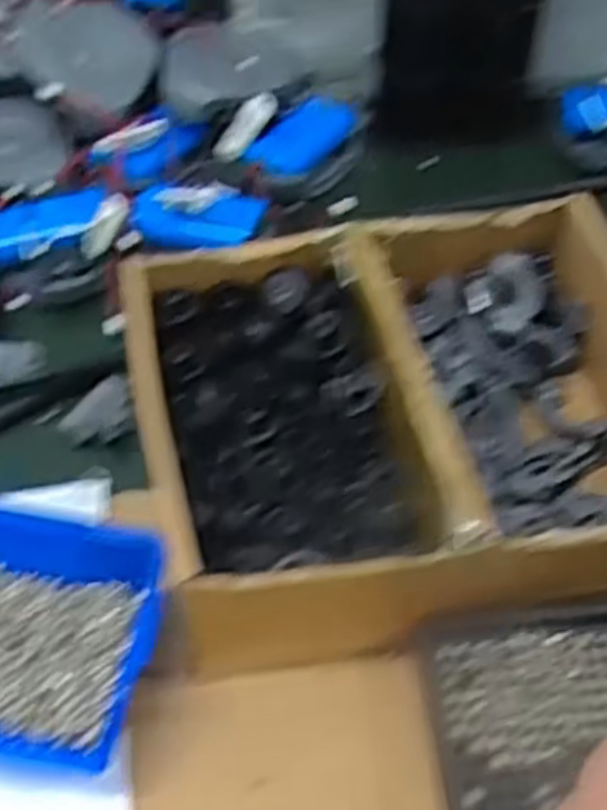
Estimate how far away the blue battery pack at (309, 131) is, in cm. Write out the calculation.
Edge pixels: (266, 171), (344, 102)
Real size ~ 6.0 cm
Apparent size = sqrt((344 - 266)**2 + (171 - 102)**2) = 104 px
Focal length ~ 990 px
Depth = focal length * real size / apparent size = 990 * 6.0 / 104 = 57.1 cm
